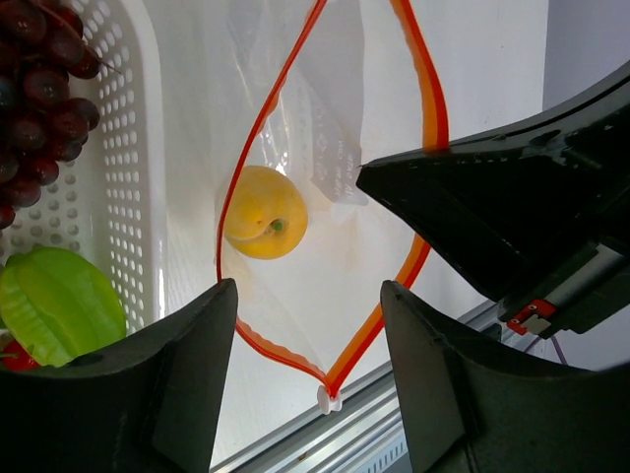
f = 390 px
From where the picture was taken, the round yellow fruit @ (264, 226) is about 11.8 inches away.
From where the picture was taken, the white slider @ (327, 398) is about 8.2 inches away.
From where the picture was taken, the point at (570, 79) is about 26.2 inches away.
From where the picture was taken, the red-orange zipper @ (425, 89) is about 5.8 inches away.
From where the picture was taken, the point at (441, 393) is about 3.3 inches away.
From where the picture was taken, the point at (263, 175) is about 12.2 inches away.
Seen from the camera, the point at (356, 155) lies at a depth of 16.6 inches.
